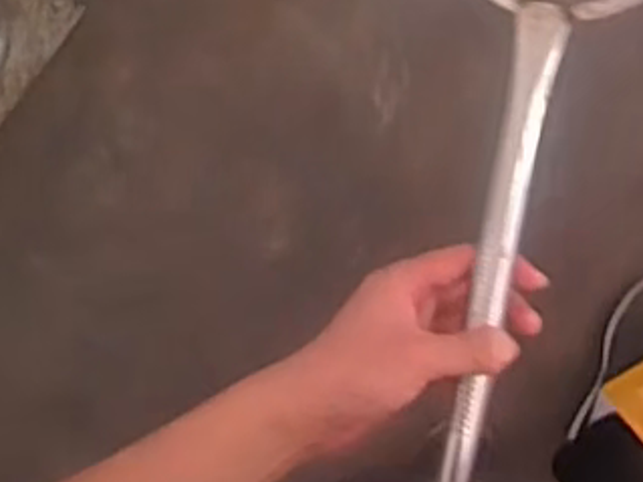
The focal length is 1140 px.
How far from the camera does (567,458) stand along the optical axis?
1347mm

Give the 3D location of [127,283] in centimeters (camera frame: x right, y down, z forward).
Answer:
(-28.8, 6.2, 171.7)

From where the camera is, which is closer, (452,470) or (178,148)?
(452,470)

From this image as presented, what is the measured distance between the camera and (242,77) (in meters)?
1.627

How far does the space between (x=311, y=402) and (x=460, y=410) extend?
88 millimetres

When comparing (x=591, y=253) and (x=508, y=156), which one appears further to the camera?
(x=591, y=253)

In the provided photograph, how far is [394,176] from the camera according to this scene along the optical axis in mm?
1666

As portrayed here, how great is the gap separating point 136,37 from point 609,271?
0.806 meters

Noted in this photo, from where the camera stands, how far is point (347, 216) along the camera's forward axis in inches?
65.13

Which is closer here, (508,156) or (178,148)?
(508,156)

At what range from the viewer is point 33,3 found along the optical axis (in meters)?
1.736

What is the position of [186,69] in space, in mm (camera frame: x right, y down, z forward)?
(-198, -251, 1659)

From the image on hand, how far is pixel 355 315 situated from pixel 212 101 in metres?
1.065

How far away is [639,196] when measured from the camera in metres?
1.588

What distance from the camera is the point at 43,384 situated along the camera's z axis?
176.0cm

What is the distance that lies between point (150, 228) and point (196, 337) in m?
0.175

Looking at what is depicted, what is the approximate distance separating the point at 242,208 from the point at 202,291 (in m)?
0.138

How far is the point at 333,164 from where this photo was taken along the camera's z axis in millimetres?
1641

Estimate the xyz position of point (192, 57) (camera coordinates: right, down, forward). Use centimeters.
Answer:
(-18.9, -26.9, 166.3)

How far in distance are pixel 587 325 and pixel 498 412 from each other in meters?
0.181

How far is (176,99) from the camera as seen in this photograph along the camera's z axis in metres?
1.669
